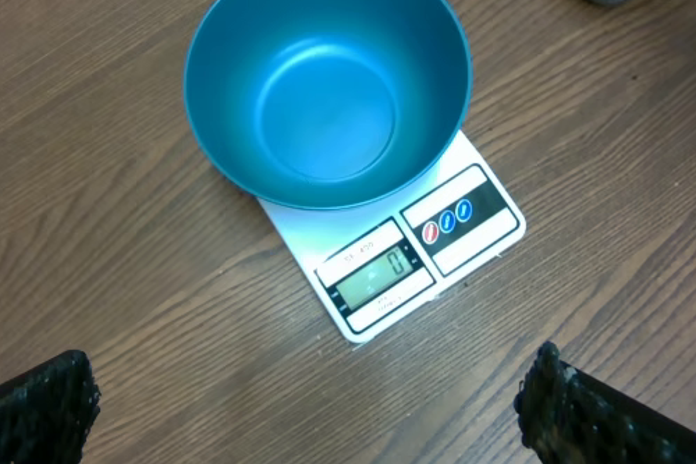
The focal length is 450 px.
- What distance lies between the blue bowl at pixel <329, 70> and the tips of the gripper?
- 278 millimeters.
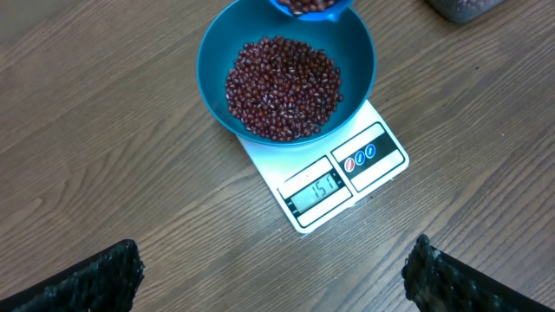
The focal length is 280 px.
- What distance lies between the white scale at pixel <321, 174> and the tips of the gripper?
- 229 millimeters.
